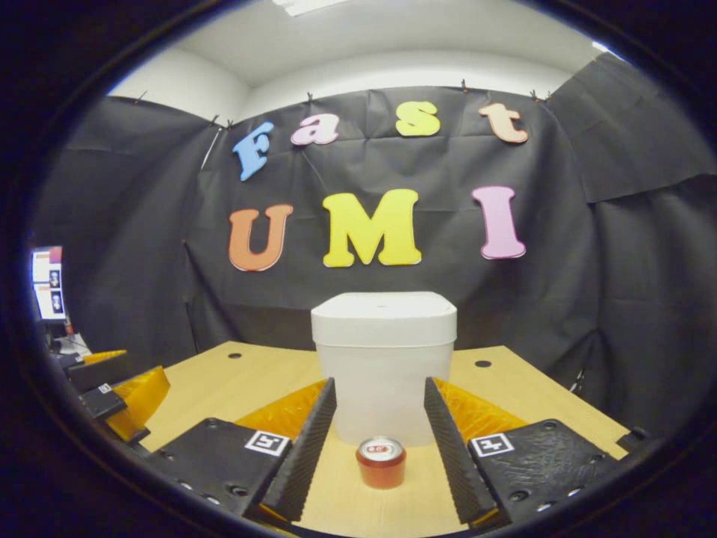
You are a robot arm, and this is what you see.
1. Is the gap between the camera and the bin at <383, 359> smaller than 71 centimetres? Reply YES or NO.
YES.
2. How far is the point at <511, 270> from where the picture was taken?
70.8 centimetres.
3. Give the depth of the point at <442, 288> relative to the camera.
77.3 centimetres.
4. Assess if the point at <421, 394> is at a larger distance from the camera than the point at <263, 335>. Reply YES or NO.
NO.
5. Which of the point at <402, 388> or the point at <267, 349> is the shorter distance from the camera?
The point at <402, 388>.
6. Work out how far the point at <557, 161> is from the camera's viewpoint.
61.8 centimetres.
